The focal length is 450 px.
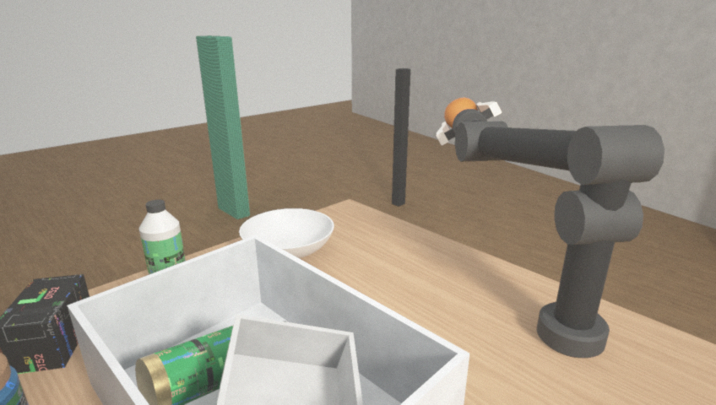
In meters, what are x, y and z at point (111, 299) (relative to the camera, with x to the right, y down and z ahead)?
(-0.305, 0.120, 0.551)

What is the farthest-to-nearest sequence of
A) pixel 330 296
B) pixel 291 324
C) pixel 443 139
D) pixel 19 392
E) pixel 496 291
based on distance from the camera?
pixel 443 139 → pixel 496 291 → pixel 330 296 → pixel 291 324 → pixel 19 392

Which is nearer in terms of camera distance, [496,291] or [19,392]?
[19,392]

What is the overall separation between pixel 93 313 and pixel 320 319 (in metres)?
0.280

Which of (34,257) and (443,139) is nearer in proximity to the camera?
(443,139)

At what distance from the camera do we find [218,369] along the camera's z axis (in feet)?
1.673

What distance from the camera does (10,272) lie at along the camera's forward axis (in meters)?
2.129

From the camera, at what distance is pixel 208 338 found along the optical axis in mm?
528

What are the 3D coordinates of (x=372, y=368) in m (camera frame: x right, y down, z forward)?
(0.018, 0.207, 0.558)

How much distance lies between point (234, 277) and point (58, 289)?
0.796ft

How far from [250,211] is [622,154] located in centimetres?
250.5

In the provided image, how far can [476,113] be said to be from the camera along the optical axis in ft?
2.974

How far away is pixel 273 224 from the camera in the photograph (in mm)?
951

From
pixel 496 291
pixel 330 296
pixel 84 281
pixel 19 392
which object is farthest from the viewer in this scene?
pixel 496 291

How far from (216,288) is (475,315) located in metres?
0.399

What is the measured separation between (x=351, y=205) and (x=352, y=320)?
57.2 centimetres

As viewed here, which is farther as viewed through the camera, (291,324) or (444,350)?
(291,324)

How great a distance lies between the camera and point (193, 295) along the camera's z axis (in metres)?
0.634

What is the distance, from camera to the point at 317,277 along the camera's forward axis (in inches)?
23.27

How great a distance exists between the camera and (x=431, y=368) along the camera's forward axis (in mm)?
482

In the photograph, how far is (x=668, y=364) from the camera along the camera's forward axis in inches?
23.60

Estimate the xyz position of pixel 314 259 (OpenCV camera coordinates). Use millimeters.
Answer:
(-84, 110, 865)

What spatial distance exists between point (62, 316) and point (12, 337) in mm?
56
